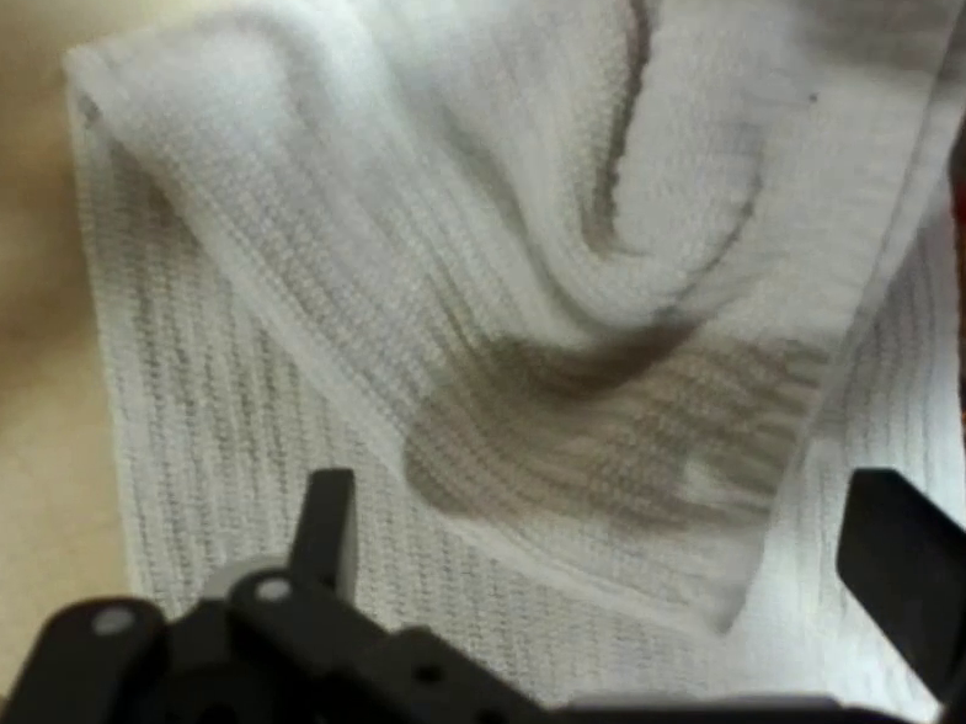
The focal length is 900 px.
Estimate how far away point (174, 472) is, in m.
0.201
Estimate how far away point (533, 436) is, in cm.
19.3
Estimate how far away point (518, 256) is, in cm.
19.0
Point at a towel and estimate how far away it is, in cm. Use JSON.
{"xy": [480, 256], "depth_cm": 19.0}
